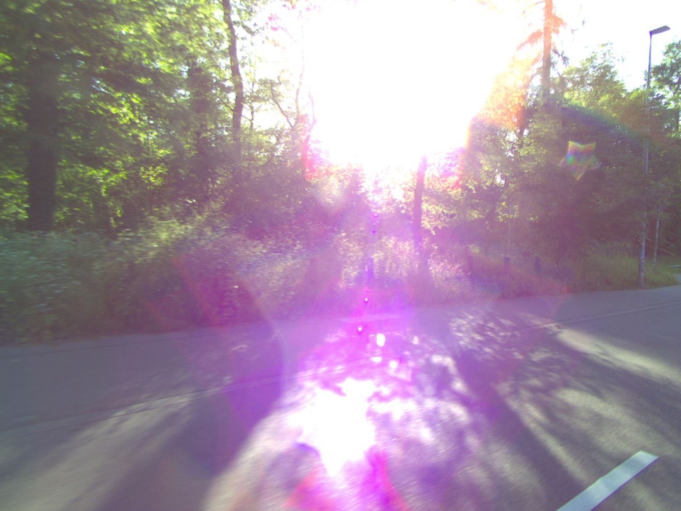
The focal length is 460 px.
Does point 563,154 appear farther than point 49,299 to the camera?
Yes

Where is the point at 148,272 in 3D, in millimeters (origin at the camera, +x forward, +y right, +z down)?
(6914, -2793, 237)

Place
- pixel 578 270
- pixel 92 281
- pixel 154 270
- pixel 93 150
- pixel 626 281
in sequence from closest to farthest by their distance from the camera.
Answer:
pixel 92 281 → pixel 154 270 → pixel 93 150 → pixel 578 270 → pixel 626 281

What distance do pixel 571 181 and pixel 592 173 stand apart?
2184 mm

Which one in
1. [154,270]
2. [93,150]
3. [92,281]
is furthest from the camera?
[93,150]

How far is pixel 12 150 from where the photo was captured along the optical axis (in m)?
10.2

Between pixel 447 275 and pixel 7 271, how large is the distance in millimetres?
7972

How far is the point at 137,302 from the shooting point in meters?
6.84

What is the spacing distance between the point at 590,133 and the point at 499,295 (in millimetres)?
5596

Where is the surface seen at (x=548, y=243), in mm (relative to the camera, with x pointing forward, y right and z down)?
(15325, 7167, -400)

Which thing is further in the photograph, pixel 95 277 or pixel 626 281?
pixel 626 281

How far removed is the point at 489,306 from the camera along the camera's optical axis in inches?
384

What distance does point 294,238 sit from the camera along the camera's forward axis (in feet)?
28.6

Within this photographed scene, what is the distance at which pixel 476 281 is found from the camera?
11.4 meters

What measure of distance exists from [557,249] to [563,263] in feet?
7.41

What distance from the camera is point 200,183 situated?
17180 mm

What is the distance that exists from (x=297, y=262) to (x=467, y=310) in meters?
3.59

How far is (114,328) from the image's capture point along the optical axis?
6628 millimetres

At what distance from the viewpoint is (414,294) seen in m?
9.64

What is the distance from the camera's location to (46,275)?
6.58m

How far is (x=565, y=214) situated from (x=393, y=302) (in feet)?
29.2

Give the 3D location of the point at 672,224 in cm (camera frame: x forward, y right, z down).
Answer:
(3571, 2706, -238)

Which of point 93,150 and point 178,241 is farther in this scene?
point 93,150
